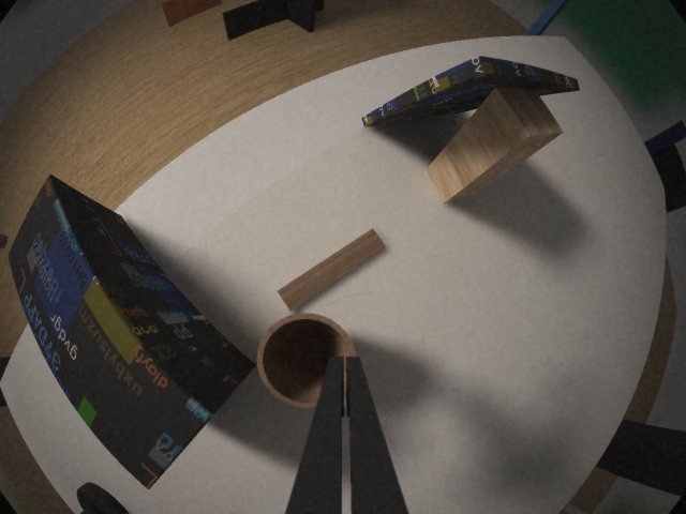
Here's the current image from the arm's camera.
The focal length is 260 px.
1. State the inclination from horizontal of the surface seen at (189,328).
Roughly 90 degrees
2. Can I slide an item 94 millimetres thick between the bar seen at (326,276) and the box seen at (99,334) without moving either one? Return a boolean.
False
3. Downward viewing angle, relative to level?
Roughly 77 degrees
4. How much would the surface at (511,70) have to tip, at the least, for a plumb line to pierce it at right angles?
Roughly 28 degrees
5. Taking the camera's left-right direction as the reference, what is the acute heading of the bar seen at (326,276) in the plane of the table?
Roughly 35 degrees
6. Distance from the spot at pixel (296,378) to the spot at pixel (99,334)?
Roughly 118 millimetres
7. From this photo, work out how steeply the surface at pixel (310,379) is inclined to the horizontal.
Roughly 80 degrees
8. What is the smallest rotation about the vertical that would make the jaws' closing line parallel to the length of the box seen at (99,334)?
Roughly 40 degrees
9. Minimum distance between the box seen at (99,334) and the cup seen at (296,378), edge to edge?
Roughly 17 millimetres
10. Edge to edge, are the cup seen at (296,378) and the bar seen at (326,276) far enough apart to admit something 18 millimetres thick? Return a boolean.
False
